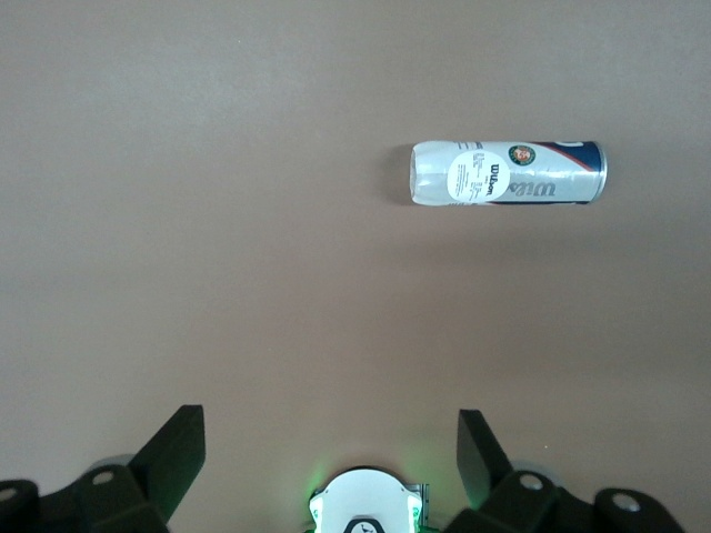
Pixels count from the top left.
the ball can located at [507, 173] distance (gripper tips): 40cm.
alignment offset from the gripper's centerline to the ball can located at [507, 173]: 17cm to the right, then 14cm up.
